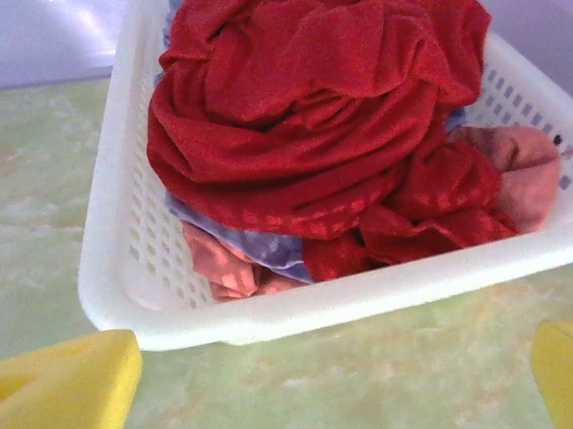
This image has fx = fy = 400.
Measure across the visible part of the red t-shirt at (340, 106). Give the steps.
Real size ≈ 20.5 cm
Edge pixels: (148, 129), (478, 90)
Size in the image = √((478 - 148)² + (129 - 90)²) = 332 px
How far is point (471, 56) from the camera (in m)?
0.28
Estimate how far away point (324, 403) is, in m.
0.22
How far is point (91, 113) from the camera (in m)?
0.39
